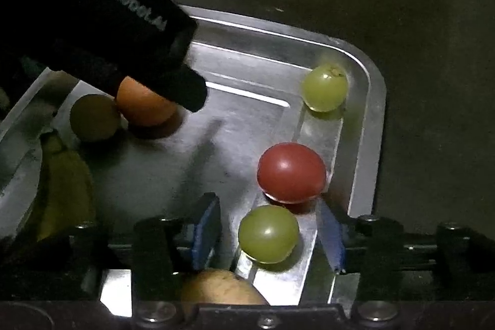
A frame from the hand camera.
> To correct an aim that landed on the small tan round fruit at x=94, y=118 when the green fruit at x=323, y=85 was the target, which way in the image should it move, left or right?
Right
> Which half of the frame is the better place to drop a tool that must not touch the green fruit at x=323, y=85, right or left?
Left
